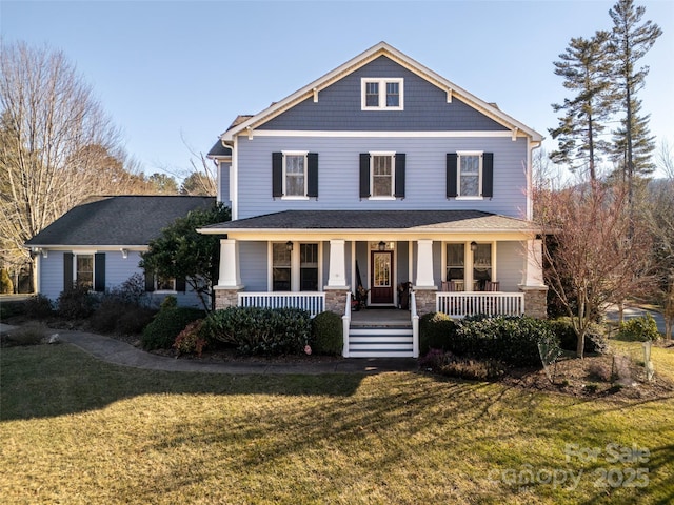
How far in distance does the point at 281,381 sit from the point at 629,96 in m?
33.3

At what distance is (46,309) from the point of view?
15.2 meters

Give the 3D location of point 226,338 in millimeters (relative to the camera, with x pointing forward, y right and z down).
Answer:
(9945, -3034, 2366)

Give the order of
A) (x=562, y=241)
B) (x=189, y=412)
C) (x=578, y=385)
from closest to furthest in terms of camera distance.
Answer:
(x=189, y=412), (x=578, y=385), (x=562, y=241)

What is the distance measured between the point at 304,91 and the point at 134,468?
1160cm

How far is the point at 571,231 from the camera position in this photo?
9242 millimetres

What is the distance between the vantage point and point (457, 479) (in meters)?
4.58

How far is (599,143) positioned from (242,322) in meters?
31.8

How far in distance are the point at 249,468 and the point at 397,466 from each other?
1.98 metres

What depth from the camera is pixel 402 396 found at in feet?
23.7

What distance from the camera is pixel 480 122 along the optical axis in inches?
502

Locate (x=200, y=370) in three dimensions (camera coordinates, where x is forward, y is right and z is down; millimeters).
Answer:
(8781, -3320, 2884)

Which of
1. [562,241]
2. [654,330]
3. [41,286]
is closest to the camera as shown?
[562,241]

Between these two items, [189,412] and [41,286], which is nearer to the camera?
[189,412]

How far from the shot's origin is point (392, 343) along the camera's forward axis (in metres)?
10.3

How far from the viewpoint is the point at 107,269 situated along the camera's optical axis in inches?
617

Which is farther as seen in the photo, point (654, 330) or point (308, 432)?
point (654, 330)

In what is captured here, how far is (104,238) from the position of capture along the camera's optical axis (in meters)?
15.9

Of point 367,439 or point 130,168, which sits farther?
point 130,168

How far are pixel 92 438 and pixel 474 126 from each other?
44.0 ft

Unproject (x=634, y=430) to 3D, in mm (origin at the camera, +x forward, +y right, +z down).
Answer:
(5875, 4845, 2907)

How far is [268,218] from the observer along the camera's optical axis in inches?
475

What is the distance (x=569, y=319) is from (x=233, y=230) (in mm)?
10345
